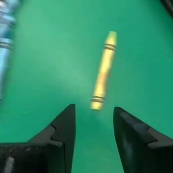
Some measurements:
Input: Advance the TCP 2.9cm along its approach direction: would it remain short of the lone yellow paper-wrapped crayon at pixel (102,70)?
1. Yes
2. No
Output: 1
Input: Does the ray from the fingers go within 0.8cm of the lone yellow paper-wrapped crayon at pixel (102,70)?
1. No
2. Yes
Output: 1
